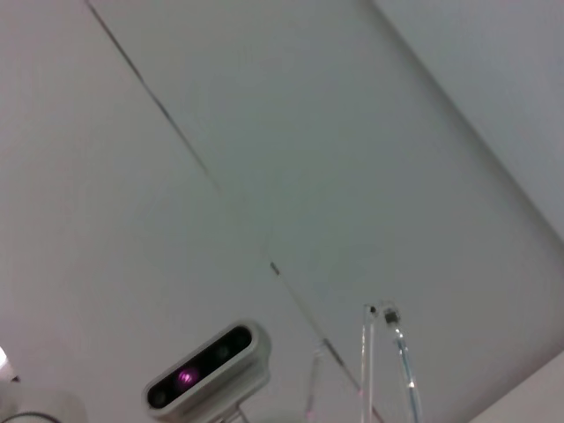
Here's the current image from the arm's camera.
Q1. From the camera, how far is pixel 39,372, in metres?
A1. 0.673 metres.

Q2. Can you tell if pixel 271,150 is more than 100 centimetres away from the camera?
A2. Nope.

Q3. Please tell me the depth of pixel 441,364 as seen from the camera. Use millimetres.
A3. 716 millimetres.

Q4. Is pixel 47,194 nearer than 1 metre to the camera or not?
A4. Yep.

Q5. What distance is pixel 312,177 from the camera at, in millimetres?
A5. 717 millimetres.

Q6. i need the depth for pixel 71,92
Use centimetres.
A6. 69.2 centimetres.

